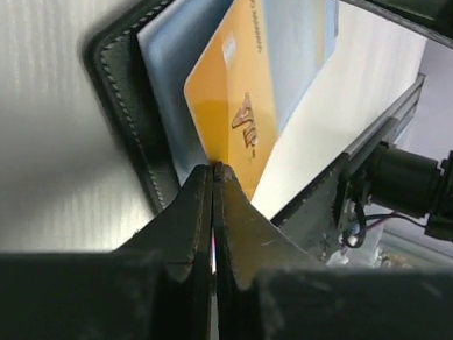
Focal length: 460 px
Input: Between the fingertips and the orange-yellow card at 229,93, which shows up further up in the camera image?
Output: The orange-yellow card at 229,93 is further up in the camera image.
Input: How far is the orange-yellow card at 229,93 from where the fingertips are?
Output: The fingertips are 0.03m from the orange-yellow card at 229,93.
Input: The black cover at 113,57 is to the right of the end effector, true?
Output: nope
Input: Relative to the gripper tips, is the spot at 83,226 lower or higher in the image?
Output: In the image, the spot at 83,226 appears lower than the gripper tips.
